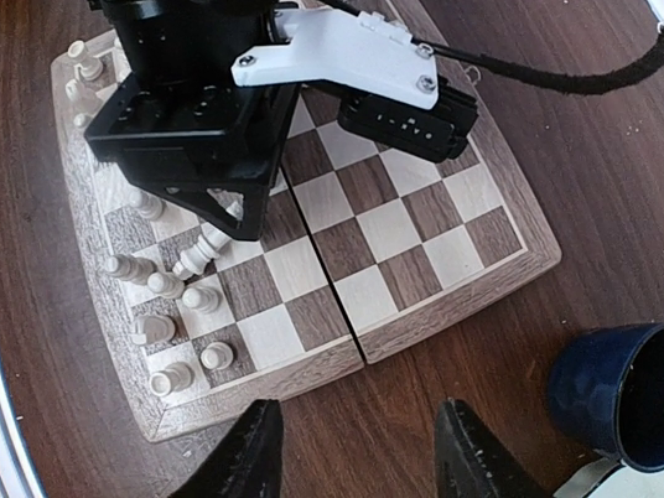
<question>What translation of the gripper, in its own frame, lands the fingertips on the dark blue mug at (631,393)? Report lengths in cm. Round it.</question>
<answer>Right 20 cm, down 14 cm, forward 10 cm.</answer>
<question>If the hand keeps moving straight where it points, how far until the fingertips are level with the pawn at (162,284)? Report lengths in cm. Round it.</question>
<answer>About 12 cm.</answer>
<question>In which direction and by how much should the end effector translate sideways to align with the pawn at (162,284)? Report lengths in cm. Round it.</question>
<answer>Left 11 cm.</answer>
